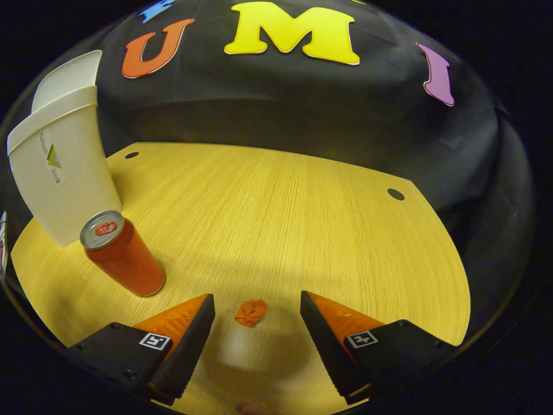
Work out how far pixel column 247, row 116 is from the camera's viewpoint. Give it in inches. 18.7 inches.
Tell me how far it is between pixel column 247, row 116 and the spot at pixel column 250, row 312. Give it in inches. 20.8 inches.
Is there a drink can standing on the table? Yes, a drink can is standing on the table.
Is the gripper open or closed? The gripper is open.
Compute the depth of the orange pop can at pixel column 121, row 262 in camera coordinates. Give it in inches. 4.5 inches.
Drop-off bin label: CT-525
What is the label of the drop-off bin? CT-525
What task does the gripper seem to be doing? Picking up a small crumpled orange item
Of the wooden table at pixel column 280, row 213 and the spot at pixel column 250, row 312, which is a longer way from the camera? The wooden table.
